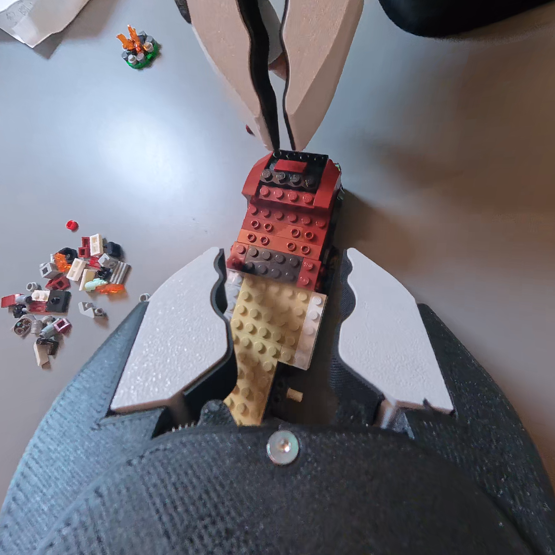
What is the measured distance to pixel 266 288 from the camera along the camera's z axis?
147 mm

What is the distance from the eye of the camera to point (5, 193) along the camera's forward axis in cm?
24.6

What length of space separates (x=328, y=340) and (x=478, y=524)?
11.2 cm

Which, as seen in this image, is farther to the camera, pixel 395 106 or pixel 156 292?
pixel 395 106

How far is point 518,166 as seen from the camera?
5.60 inches

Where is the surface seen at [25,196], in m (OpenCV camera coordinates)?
(-0.225, -0.074, 0.239)

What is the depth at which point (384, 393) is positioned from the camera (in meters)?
0.064

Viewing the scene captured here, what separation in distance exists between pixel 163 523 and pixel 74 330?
205 millimetres

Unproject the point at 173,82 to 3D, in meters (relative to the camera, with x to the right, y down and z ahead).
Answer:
(-0.088, -0.166, 0.219)

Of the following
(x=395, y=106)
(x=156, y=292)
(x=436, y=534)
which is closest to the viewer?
(x=436, y=534)

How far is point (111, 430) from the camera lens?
5.8cm

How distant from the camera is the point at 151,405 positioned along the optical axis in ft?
0.206

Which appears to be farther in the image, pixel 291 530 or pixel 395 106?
pixel 395 106

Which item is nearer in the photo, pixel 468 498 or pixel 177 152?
pixel 468 498

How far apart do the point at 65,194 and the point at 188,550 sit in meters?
0.275

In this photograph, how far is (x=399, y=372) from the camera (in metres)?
0.068

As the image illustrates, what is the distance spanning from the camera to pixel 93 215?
215 millimetres

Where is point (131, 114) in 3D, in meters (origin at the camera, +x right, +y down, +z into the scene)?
(-0.125, -0.142, 0.224)

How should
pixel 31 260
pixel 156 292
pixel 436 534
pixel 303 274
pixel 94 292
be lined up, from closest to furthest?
1. pixel 436 534
2. pixel 156 292
3. pixel 303 274
4. pixel 94 292
5. pixel 31 260

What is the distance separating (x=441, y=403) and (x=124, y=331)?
0.287 ft

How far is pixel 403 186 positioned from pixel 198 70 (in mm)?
194

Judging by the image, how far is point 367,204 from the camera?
0.528 feet

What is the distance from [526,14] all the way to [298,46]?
0.593ft
